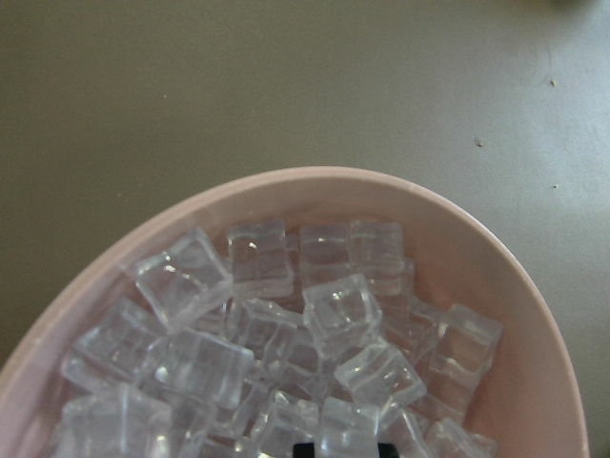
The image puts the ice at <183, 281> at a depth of 14 centimeters.
